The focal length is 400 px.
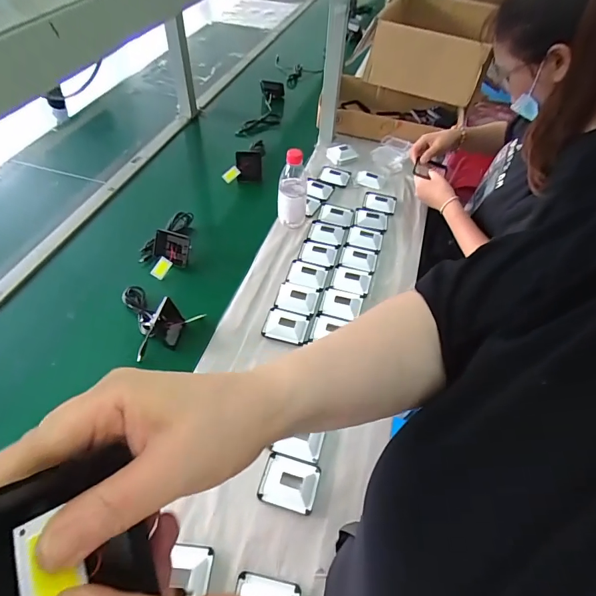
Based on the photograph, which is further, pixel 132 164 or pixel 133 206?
pixel 132 164

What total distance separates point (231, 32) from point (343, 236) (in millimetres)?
1687

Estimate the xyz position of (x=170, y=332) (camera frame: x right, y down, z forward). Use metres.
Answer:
(-0.233, 0.063, 0.729)

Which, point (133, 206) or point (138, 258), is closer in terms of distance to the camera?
point (138, 258)

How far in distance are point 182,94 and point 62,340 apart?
0.812 metres

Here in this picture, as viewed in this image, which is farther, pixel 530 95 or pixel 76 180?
pixel 76 180

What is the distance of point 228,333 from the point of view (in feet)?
2.468

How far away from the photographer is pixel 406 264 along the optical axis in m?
0.923

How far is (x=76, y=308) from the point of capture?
76.7 cm

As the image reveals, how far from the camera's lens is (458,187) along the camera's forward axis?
1795 mm

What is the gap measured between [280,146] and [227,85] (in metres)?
0.323

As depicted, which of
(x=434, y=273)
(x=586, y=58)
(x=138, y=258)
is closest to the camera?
(x=434, y=273)

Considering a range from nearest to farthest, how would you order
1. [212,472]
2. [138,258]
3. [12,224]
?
[212,472], [138,258], [12,224]

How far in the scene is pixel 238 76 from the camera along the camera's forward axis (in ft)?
4.692

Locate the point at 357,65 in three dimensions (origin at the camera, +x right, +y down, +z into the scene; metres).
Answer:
(0.221, -0.870, 1.495)

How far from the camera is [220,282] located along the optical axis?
34.94 inches

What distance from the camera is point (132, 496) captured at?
15.6cm

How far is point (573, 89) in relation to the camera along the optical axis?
672mm

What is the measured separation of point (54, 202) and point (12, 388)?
21.33 inches

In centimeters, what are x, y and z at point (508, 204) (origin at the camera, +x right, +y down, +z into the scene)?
(42.1, -18.7, 80.1)

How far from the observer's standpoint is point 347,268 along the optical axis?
0.862 m

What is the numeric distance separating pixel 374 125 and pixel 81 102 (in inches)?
45.77

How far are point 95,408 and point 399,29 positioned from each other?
63.15 inches
